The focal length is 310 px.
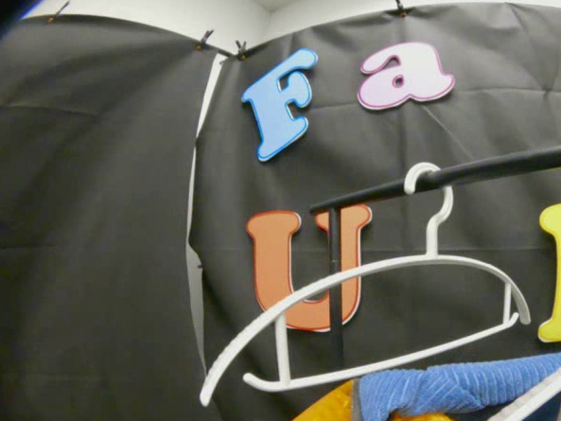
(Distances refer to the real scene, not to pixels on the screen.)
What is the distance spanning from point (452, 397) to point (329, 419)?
49mm

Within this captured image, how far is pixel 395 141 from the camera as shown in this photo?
570 millimetres

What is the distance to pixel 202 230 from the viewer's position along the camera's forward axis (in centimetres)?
80.7

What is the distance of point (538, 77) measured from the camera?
16.17 inches

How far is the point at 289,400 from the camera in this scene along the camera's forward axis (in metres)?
0.60

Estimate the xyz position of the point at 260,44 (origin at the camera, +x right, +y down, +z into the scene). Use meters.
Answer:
(-0.114, -0.623, 0.876)

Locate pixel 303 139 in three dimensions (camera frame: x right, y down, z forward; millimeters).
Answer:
(45, -188, 691)

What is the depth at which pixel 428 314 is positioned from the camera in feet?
1.54

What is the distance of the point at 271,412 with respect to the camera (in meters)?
0.62

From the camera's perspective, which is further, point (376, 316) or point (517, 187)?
point (376, 316)

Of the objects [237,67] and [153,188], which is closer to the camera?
[153,188]

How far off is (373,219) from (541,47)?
0.63m

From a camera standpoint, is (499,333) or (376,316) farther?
(376,316)

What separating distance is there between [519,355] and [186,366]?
0.76 metres

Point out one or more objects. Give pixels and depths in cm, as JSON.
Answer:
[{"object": "black rail", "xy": [525, 161], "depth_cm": 14.3}]

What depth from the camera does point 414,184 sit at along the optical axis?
0.23 metres

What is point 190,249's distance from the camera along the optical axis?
805mm

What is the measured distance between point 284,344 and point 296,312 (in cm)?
45.7
